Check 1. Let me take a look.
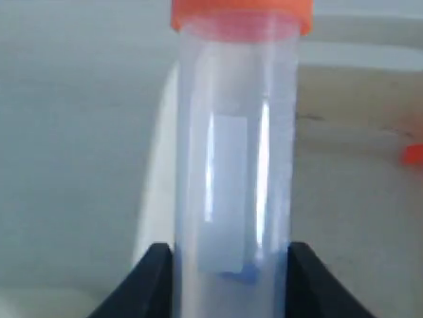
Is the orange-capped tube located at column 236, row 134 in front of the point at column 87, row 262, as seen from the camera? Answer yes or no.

Yes.

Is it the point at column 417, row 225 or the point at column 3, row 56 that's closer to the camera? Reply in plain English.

Comparing the point at column 417, row 225 with the point at column 3, row 56, the nearer to the camera is the point at column 417, row 225.

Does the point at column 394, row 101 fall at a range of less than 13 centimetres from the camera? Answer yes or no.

No.

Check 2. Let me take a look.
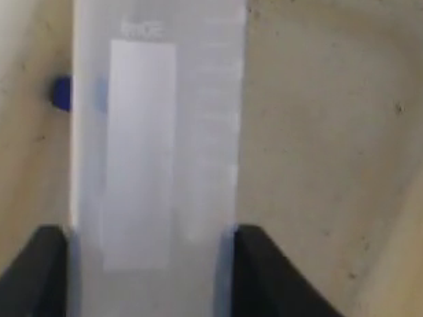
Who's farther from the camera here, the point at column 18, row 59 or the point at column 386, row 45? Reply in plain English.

Of the point at column 18, row 59 and the point at column 386, row 45, the camera is farther from the point at column 386, row 45.

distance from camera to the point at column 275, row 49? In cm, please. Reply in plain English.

The camera is separated from the point at column 275, row 49 by 27.1 centimetres.

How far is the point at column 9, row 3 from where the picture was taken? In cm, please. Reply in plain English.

In this image, the depth of the point at column 9, row 3 is roughly 20.1 centimetres.

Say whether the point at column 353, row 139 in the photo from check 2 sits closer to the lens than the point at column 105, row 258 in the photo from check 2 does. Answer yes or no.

No.

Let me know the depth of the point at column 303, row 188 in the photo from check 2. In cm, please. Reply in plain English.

The distance between the camera and the point at column 303, row 188 in the photo from check 2 comes out to 27.5 centimetres.

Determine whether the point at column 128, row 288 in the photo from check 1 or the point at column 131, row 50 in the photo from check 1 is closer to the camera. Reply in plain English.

Looking at the point at column 128, row 288 in the photo from check 1 and the point at column 131, row 50 in the photo from check 1, what sits nearer the lens is the point at column 128, row 288 in the photo from check 1.

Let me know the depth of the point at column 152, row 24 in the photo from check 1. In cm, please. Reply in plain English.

The photo places the point at column 152, row 24 in the photo from check 1 at a depth of 39.5 centimetres.

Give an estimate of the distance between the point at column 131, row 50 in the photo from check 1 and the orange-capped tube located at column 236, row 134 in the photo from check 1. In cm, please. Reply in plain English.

Straight-line distance, the point at column 131, row 50 in the photo from check 1 to the orange-capped tube located at column 236, row 134 in the photo from check 1: 32.0 centimetres.

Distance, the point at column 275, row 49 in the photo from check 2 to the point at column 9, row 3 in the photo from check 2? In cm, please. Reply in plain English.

As the crow flies, the point at column 275, row 49 in the photo from check 2 to the point at column 9, row 3 in the photo from check 2 is 11.2 centimetres.

